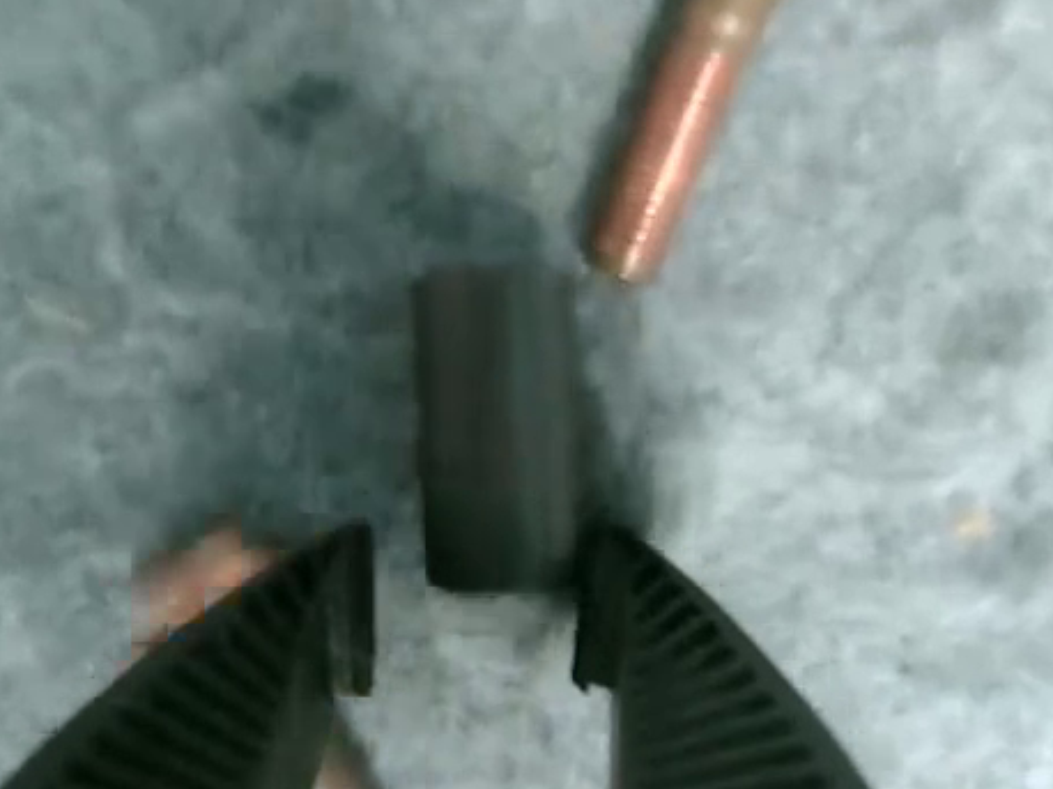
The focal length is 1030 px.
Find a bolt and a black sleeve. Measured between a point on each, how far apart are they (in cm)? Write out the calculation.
Bolt: pixel (700, 67), depth ≈ 11.7 cm
Black sleeve: pixel (493, 422), depth ≈ 11.4 cm
Difference across the image ≈ 4.6 cm
Depth difference = 11.7 - 11.4 = 0.3 cm
Straight-line distance = √(difference across the image² + depth difference²) = √(4.6² + 0.3²) = 4.6 cm
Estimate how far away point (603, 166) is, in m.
0.12
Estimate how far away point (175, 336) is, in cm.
12.4
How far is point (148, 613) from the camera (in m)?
0.12
